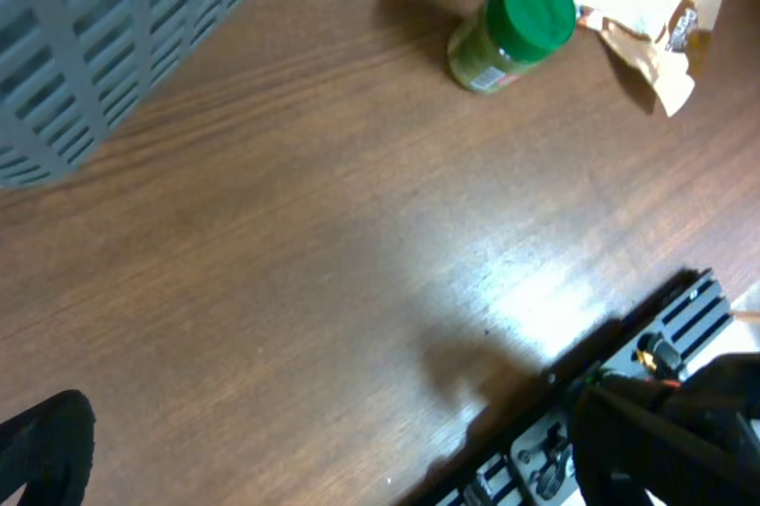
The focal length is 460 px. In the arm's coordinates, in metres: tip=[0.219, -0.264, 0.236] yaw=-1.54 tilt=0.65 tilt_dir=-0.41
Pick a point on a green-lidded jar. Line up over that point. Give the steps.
Green-lidded jar: pixel (518, 30)
Going straight down, the gripper lands at: (240, 341)
Error right in the image ≈ 0.180 m
Error up in the image ≈ 0.224 m
Image right, in the arm's axes = (cos(yaw), sin(yaw)) = (cos(-1.54), sin(-1.54)) = (0.031, -1.000)
Image up, in the arm's axes = (-sin(yaw), cos(yaw)) = (1.000, 0.031)
Move = error right · image right + error up · image up = 0.180 · (0.031, -1.000) + 0.224 · (1.000, 0.031) = (0.230, -0.173) m
Goal = tip + move = (0.219, -0.264) + (0.230, -0.173) = (0.449, -0.437) m
Length of the move = √(0.230² + (-0.173)²) = 0.288 m
Lined up already (within 0.02 m)? 0.288 ≥ 0.02, so no
